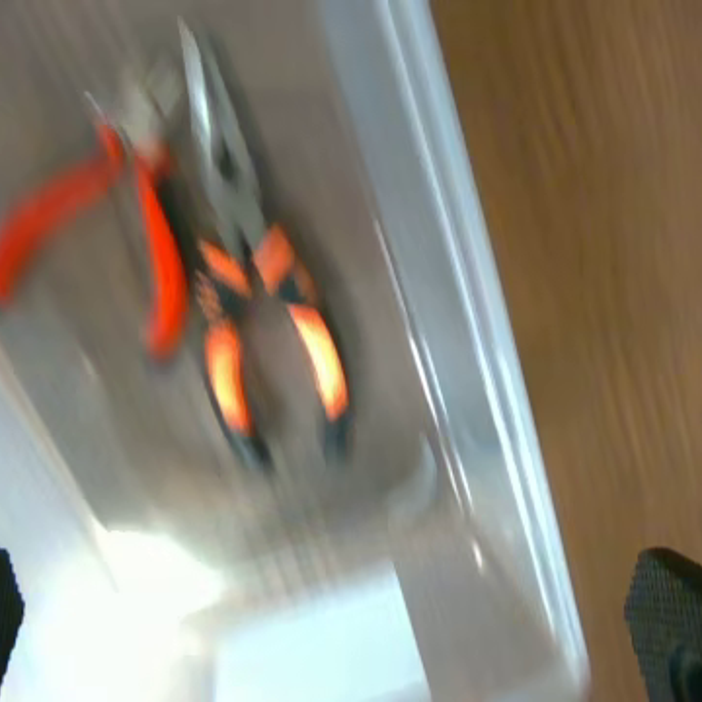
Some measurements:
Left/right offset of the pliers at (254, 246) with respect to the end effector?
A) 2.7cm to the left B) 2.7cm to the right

A) 2.7cm to the left

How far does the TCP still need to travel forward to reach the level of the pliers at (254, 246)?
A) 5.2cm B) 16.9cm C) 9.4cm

B) 16.9cm

